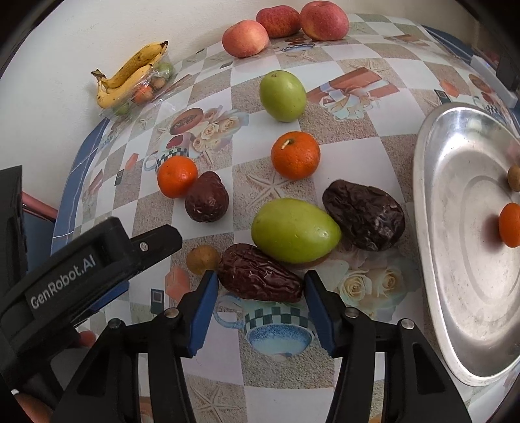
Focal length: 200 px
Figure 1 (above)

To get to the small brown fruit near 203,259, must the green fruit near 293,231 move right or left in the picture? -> left
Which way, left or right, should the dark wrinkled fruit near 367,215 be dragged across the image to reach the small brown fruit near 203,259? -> left
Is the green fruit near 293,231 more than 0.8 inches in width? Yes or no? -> yes
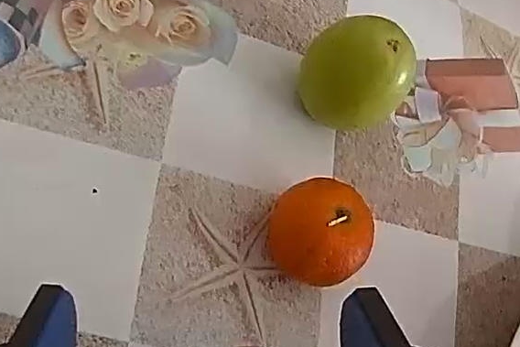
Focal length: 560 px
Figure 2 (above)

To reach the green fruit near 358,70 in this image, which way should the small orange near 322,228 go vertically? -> up
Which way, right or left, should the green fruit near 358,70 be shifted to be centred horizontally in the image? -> left
